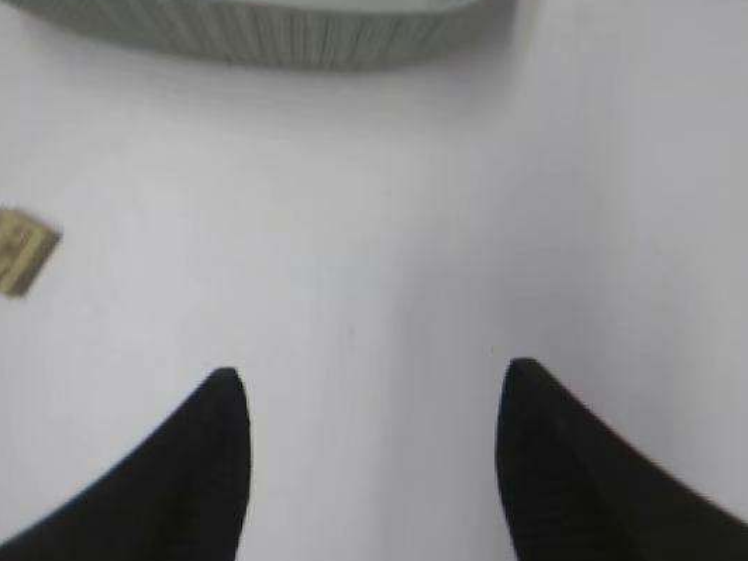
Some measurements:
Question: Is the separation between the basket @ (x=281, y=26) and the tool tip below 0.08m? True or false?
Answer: false

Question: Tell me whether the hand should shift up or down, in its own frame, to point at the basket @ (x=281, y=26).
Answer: up

